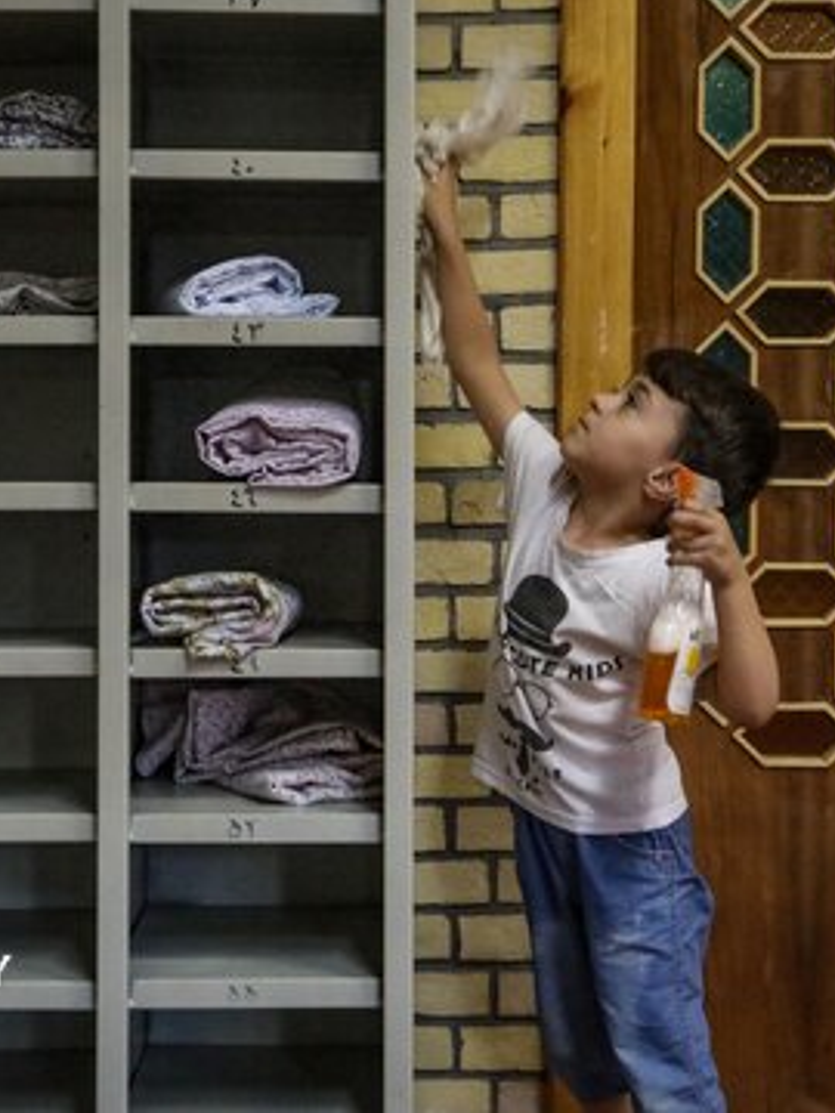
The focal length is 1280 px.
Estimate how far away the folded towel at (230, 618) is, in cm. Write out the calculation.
Opposite edges: (137, 611), (301, 611)
True span ≈ 26.0 cm
Span in the image = 301 - 137 = 164 px
Depth = focal length × true span / span in the image = 1280 × 26.0 / 164 = 202.9 cm
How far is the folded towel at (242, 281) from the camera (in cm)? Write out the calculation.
Opposite edges: (165, 298), (338, 298)
True span ≈ 27.4 cm
Span in the image = 338 - 165 = 173 px
Depth = focal length × true span / span in the image = 1280 × 27.4 / 173 = 202.7 cm
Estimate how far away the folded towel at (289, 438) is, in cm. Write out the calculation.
Opposite edges: (194, 443), (364, 443)
True span ≈ 26.3 cm
Span in the image = 364 - 194 = 170 px
Depth = focal length × true span / span in the image = 1280 × 26.3 / 170 = 198.0 cm
